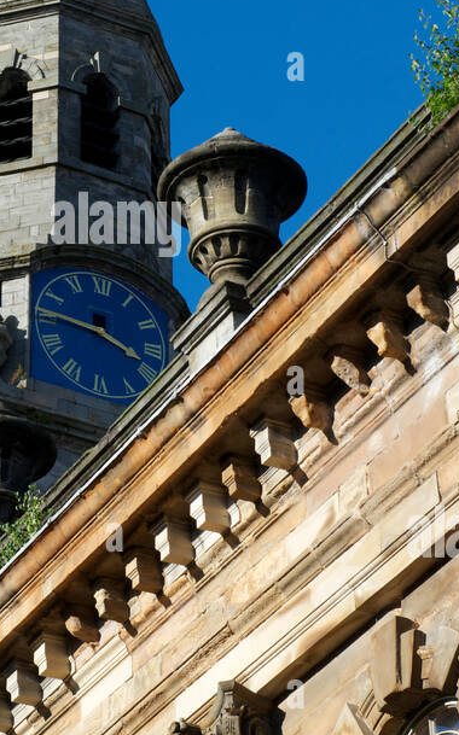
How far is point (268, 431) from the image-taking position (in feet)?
67.3

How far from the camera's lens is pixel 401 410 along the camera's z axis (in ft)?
64.1

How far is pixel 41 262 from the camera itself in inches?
1860

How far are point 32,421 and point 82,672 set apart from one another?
184 inches

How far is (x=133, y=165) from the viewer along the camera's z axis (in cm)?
5044

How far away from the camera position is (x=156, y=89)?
5282 cm

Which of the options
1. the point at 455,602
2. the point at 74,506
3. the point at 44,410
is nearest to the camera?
the point at 455,602

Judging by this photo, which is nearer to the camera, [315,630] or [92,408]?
[315,630]

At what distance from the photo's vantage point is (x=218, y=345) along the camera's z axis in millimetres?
21676

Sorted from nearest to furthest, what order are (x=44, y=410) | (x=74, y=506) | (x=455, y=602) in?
(x=455, y=602), (x=74, y=506), (x=44, y=410)

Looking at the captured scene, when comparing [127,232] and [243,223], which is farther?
[127,232]

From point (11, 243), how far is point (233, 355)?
1088 inches

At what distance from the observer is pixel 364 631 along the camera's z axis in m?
19.5

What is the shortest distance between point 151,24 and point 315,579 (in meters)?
34.7

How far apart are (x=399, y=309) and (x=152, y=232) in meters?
30.4

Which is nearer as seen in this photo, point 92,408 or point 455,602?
point 455,602

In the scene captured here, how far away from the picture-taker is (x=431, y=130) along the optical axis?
755 inches

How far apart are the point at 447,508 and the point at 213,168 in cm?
540

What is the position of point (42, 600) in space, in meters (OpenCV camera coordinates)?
(-1.52, 1.89, 22.42)

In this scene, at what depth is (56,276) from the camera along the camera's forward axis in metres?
47.2

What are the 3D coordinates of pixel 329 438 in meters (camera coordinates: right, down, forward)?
(0.73, 0.52, 20.26)

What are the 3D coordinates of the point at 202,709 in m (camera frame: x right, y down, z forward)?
(-0.20, 2.56, 20.72)

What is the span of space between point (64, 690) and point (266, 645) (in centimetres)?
308
